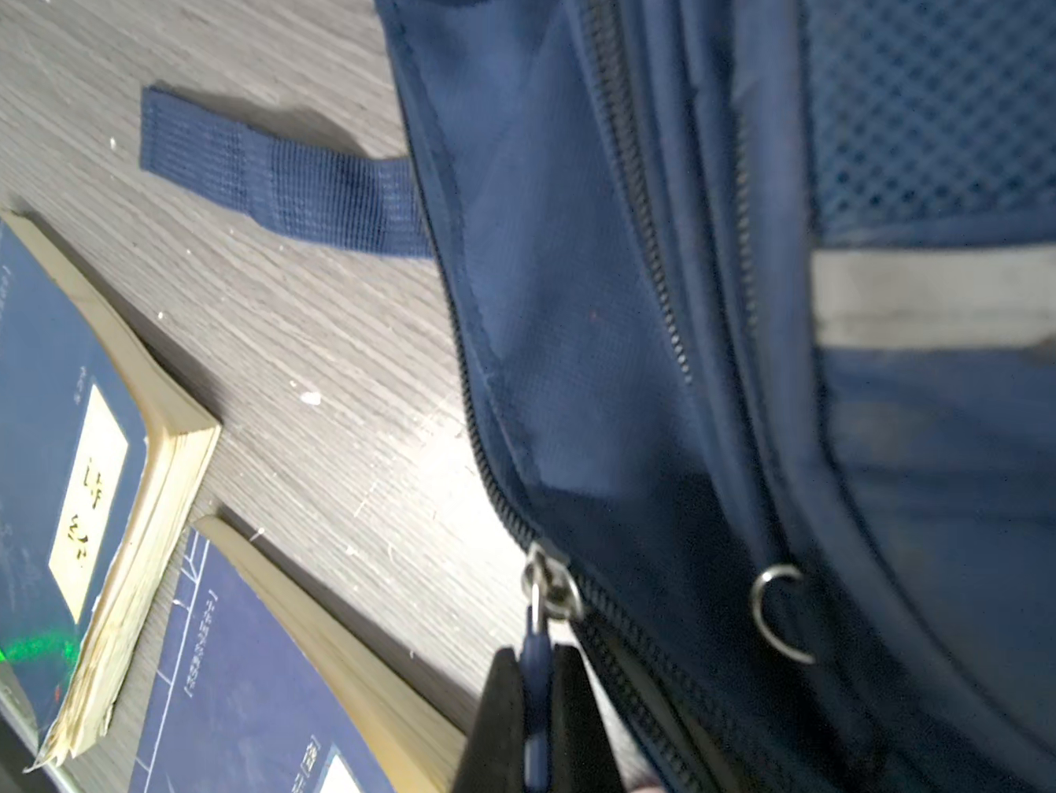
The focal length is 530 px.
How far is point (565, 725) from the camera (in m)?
0.07
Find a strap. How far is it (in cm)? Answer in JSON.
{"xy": [326, 197], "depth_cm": 14.8}
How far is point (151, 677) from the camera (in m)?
0.23
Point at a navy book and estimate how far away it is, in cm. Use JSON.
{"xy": [252, 761], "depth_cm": 18.0}
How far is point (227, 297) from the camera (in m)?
0.17
